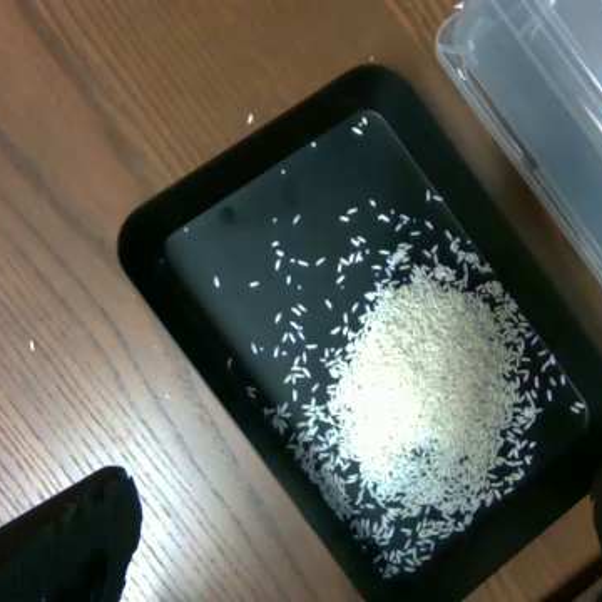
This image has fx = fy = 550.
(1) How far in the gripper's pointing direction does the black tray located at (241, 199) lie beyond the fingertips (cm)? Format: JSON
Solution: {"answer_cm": 25.0}
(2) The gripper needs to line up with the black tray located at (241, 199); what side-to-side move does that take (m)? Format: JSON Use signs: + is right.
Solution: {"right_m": -0.073}
